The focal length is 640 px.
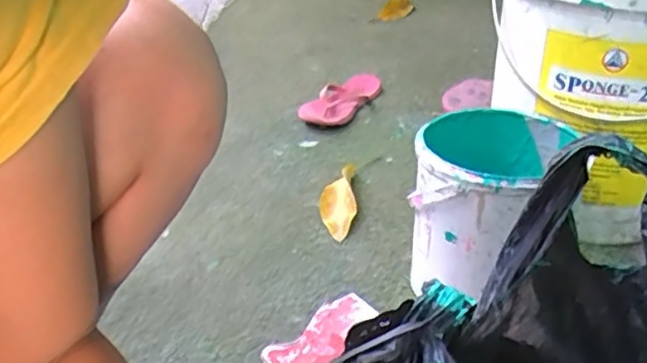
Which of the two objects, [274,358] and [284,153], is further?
[284,153]

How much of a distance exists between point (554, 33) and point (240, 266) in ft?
1.562

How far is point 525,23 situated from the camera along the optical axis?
77.5 centimetres

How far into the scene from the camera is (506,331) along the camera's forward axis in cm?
44.0

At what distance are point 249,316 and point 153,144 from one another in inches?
16.53

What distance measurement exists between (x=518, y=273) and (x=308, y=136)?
76.9 cm

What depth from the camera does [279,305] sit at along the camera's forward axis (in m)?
0.759

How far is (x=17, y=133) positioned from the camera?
265 mm

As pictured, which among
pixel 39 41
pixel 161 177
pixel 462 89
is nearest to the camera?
pixel 39 41

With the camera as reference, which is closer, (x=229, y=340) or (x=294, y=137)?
(x=229, y=340)

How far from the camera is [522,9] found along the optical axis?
782mm

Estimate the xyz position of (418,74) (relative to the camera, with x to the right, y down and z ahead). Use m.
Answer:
(0.201, -0.228, 1.366)

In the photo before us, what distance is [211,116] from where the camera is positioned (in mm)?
393

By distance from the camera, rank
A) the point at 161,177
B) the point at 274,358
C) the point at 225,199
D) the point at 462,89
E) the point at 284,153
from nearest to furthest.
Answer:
the point at 161,177, the point at 274,358, the point at 225,199, the point at 284,153, the point at 462,89

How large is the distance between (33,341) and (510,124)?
2.026 ft

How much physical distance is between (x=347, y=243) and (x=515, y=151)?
0.247m

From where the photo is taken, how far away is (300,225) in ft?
2.943

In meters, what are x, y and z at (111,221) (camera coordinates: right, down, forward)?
(-0.124, 0.023, 0.376)

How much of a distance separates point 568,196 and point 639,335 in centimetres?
13.4

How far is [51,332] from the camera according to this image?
12.59 inches

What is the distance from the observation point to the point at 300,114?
3.901 feet

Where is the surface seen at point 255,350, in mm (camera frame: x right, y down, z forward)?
(-73, 181, 687)

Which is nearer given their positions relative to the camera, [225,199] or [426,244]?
[426,244]
